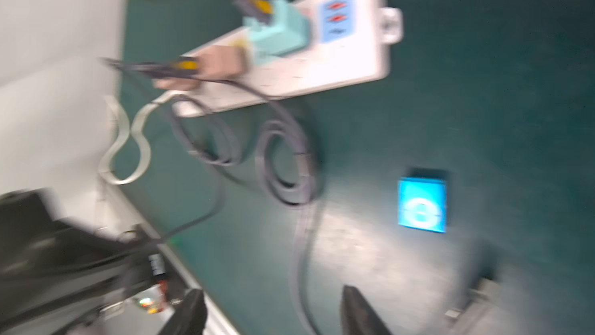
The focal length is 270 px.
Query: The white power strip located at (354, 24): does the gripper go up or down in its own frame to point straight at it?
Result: Up
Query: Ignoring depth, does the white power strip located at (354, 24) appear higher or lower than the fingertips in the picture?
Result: Higher
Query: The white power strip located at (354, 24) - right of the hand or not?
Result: Yes
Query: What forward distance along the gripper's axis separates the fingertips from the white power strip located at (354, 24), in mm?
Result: 185mm
